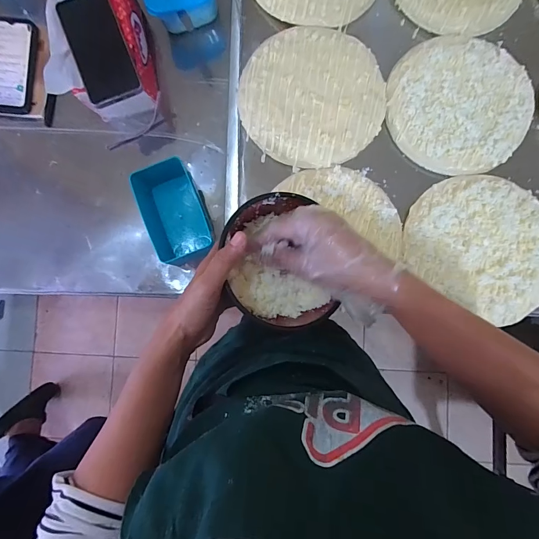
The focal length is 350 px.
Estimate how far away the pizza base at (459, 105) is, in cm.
49.0
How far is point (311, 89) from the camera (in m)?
0.477
